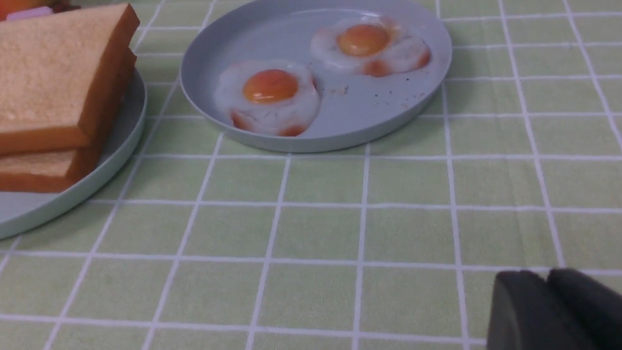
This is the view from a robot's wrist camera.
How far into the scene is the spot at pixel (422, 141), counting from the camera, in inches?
Somewhere near 14 inches.
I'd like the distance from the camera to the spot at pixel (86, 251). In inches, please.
It's roughly 12 inches from the lens.
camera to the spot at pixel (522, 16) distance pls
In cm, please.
Its depth is about 44 centimetres.
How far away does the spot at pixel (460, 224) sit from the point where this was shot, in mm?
Roughly 297 millimetres.
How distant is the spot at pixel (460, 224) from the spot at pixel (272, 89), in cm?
Estimated: 16 centimetres.
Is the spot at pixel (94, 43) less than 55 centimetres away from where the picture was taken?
Yes
